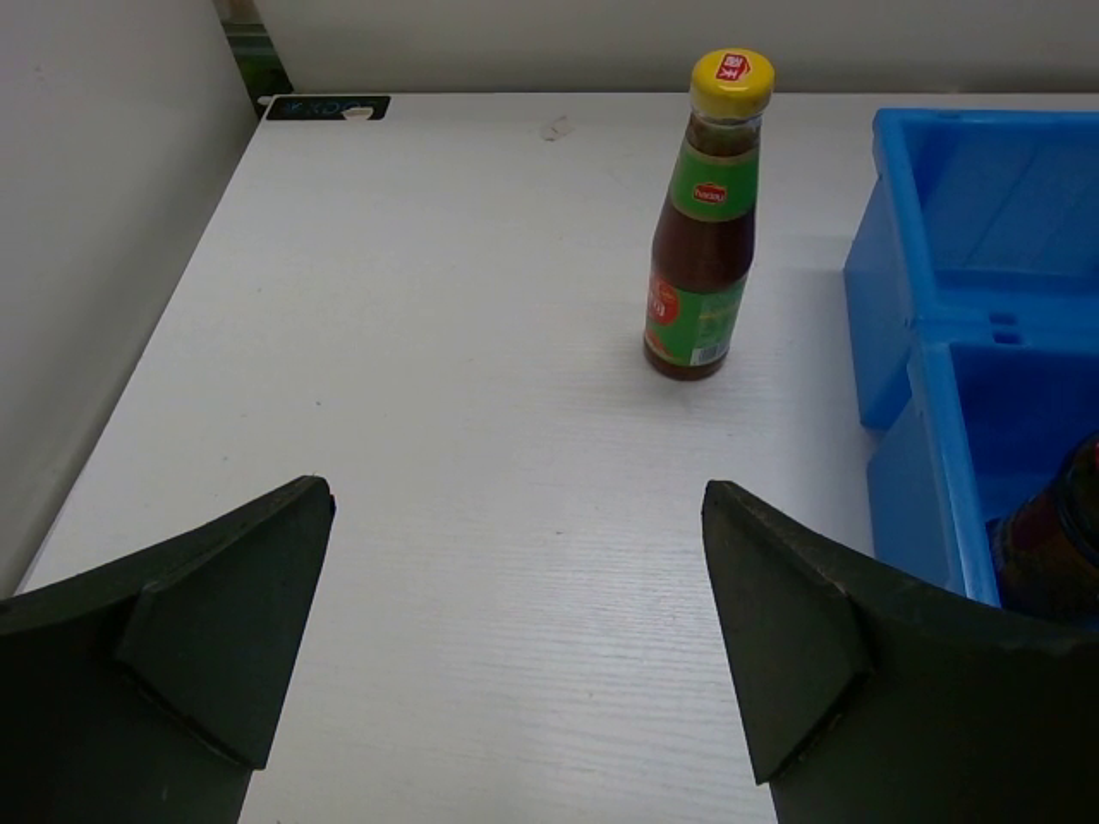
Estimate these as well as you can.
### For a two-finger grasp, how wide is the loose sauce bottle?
My estimate is 1.7 in.

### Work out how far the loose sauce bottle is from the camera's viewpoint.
I'd estimate 12.4 in.

